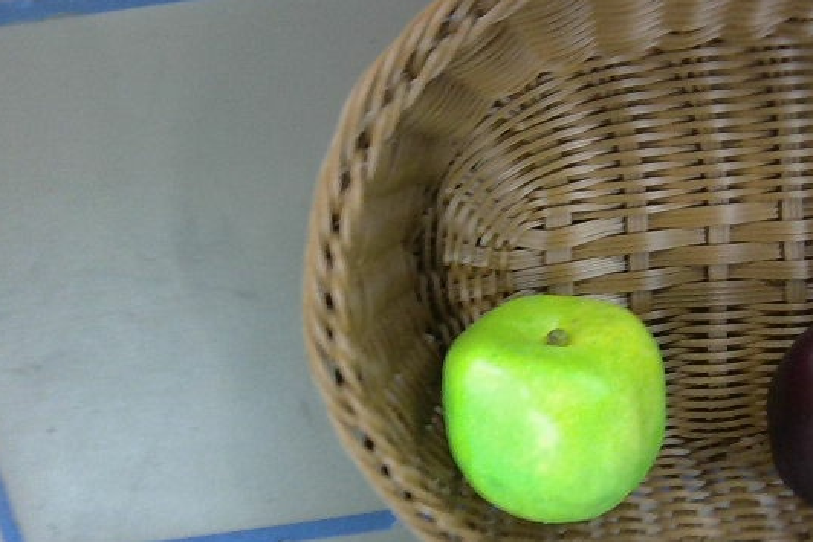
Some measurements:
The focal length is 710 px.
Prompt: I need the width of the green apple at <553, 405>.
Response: Approx. 7.9 centimeters.

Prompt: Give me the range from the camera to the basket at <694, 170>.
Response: Approx. 28.5 centimeters.

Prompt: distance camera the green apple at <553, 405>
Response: Approx. 23.5 centimeters.

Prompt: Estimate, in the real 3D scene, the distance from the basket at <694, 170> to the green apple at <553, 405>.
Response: Approx. 11.9 centimeters.

